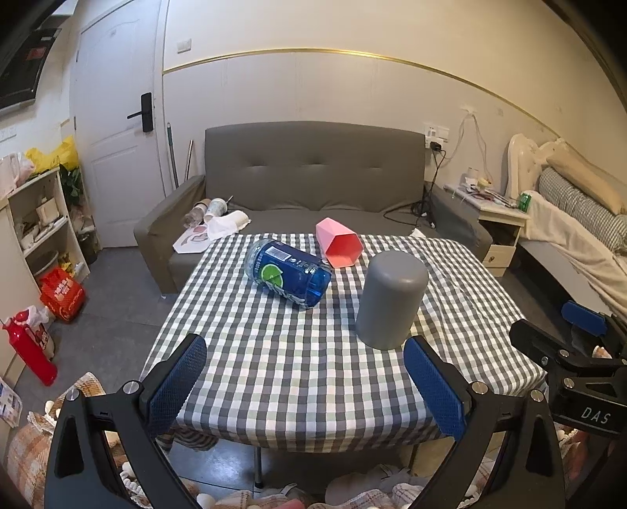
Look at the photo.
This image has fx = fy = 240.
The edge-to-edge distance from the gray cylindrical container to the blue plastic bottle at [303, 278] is 63mm.
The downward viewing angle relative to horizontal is 31°.
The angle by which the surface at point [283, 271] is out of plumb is 35°.
